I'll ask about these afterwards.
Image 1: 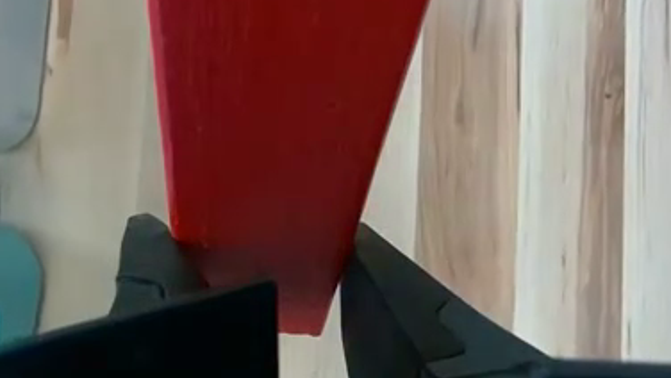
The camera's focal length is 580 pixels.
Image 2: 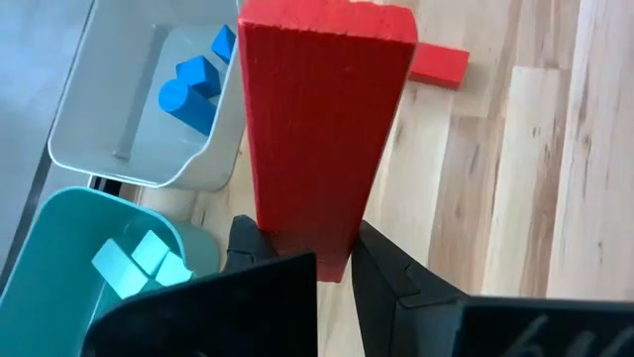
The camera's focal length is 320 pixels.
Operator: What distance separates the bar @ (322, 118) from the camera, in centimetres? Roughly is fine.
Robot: 6
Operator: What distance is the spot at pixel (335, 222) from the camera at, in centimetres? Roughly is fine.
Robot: 9
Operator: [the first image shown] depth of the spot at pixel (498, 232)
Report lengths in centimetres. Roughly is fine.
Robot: 26
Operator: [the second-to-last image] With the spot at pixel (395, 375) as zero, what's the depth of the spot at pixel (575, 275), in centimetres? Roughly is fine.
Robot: 18
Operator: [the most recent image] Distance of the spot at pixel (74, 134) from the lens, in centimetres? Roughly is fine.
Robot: 28
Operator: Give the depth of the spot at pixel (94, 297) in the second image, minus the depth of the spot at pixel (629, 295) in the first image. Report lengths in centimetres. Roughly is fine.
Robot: 6
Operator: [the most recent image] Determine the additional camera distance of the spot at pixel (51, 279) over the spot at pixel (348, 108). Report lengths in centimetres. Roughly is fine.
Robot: 22
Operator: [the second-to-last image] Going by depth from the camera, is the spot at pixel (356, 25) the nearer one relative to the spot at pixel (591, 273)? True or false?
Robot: true
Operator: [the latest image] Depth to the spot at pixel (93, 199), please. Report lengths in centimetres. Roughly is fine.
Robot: 27
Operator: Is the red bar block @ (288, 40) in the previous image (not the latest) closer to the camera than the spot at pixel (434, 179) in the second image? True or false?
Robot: true
